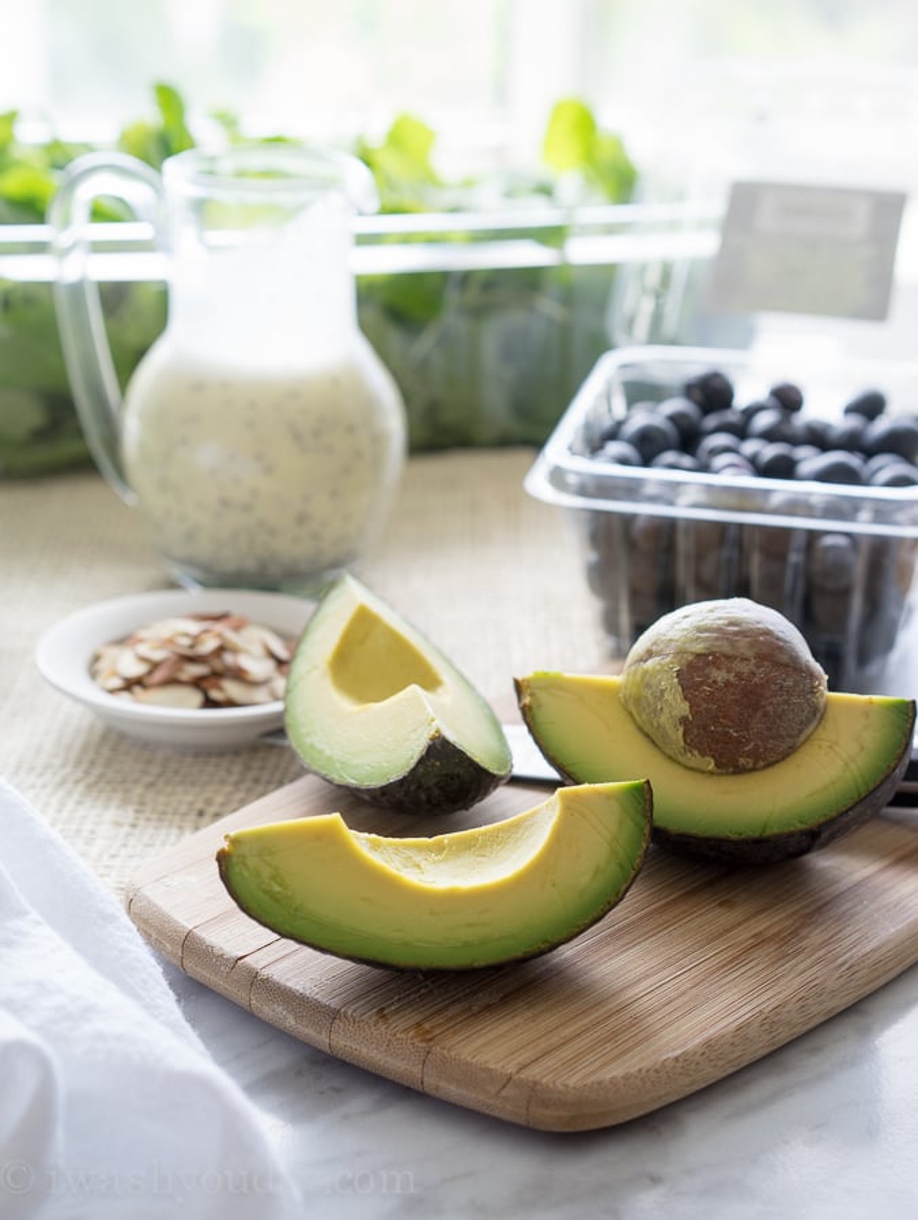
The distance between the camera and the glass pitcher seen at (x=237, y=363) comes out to 0.909 meters.
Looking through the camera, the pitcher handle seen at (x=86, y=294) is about 0.946 meters away.
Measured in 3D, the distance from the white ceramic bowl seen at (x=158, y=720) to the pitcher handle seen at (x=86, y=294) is 0.204 meters.
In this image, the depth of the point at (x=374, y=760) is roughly 0.741 meters.
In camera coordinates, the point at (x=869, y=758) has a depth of 0.719 meters.
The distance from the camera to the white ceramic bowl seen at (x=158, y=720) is 0.821 meters.
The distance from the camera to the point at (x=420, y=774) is 0.735 meters.
